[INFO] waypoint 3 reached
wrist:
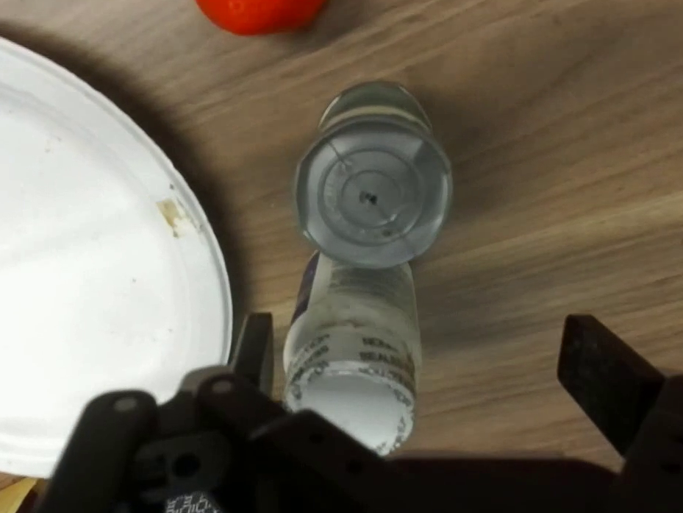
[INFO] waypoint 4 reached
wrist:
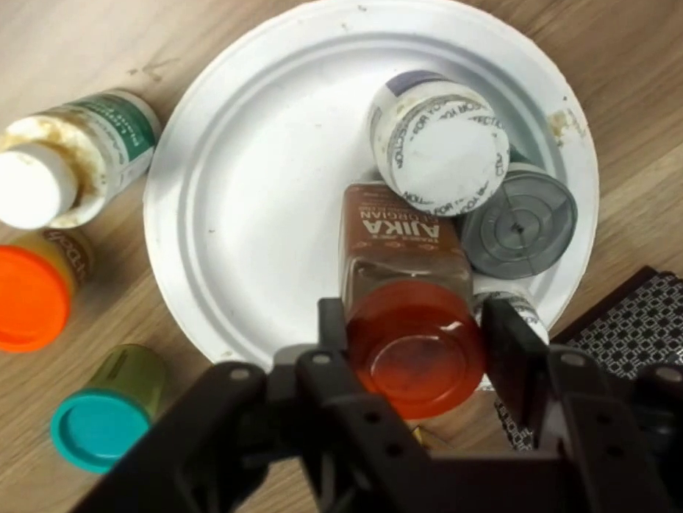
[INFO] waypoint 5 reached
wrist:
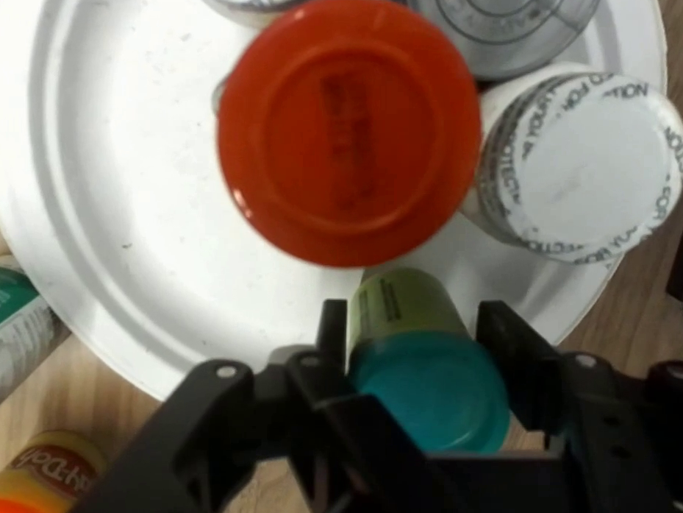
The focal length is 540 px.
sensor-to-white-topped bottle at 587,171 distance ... 11.2 centimetres.
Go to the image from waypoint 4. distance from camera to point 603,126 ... 26.7 centimetres.
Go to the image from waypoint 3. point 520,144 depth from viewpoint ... 20.6 centimetres.
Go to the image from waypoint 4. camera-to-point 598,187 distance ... 27.9 centimetres.
